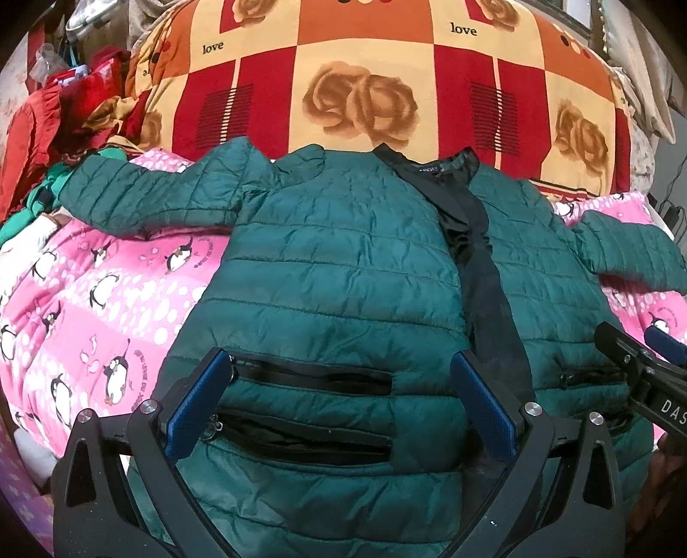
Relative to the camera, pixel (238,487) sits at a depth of 10.4 cm.
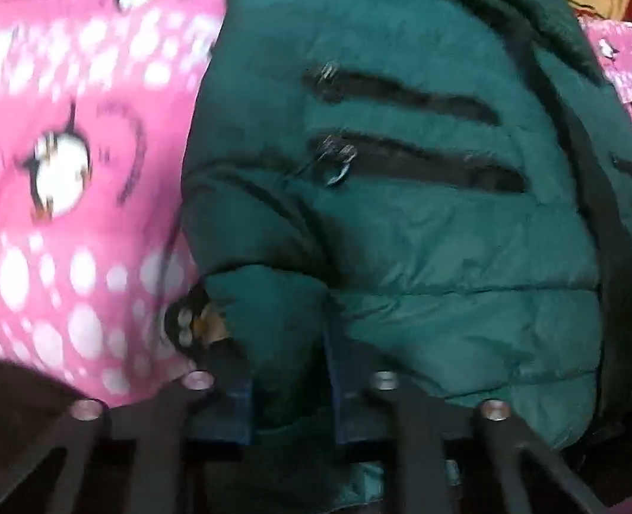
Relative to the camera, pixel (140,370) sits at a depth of 13.6 cm.
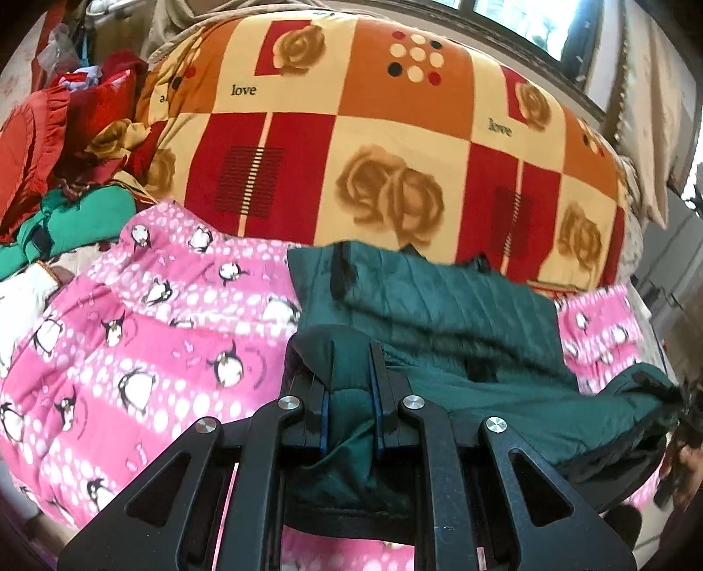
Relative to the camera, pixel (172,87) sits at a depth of 37.3 cm.
